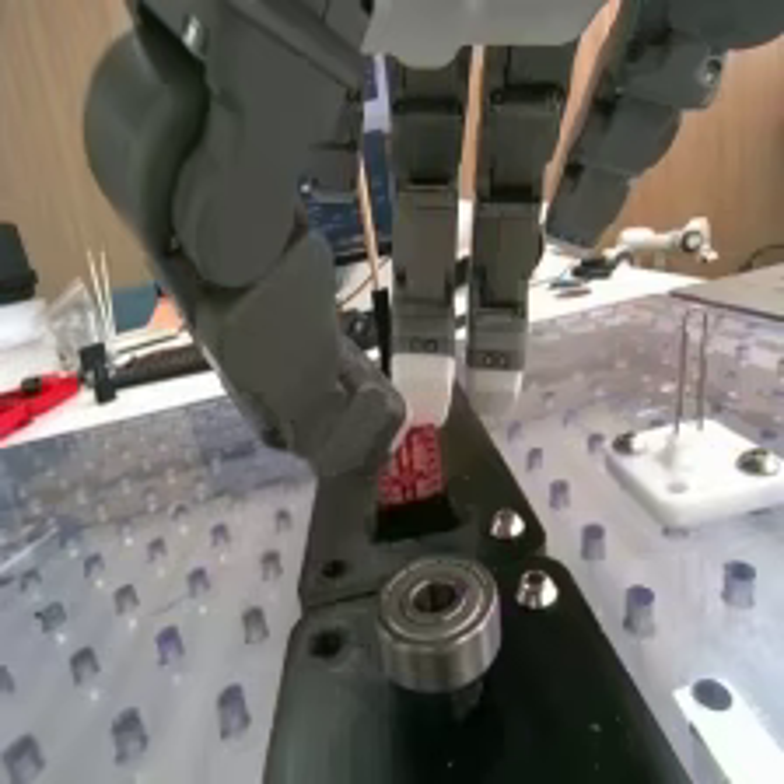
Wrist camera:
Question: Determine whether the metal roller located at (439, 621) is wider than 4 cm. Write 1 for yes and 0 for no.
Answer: 0

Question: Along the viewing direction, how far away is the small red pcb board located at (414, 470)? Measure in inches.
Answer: 5.8 in

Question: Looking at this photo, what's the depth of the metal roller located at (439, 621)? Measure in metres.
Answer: 0.085 m

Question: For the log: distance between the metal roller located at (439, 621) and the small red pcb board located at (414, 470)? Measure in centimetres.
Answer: 6.3 cm

